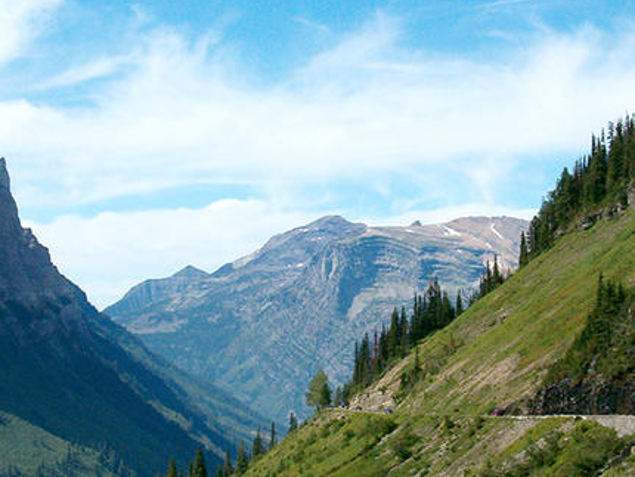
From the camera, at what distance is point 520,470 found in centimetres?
4626

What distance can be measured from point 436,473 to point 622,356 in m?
20.0

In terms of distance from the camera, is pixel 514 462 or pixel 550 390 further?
pixel 550 390

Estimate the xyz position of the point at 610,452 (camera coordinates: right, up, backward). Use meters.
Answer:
(14.89, -10.86, -39.70)

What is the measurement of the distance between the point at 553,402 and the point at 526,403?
384cm

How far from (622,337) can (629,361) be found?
549cm

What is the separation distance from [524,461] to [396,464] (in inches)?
920

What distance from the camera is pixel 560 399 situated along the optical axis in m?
72.3

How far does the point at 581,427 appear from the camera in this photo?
1799 inches

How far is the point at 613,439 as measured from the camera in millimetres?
40432

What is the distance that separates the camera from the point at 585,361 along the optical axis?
72677mm

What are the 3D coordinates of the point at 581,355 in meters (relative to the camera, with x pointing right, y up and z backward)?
(24.77, -10.95, -74.01)

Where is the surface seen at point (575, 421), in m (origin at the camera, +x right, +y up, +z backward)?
(15.81, -11.22, -48.13)

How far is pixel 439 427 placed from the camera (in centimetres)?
7031

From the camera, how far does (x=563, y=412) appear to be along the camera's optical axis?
69926mm

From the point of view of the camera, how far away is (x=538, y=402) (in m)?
74.9

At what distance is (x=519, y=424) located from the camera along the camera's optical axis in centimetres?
5542

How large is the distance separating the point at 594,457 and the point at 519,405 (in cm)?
3837

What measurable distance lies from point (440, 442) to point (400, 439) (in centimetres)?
839
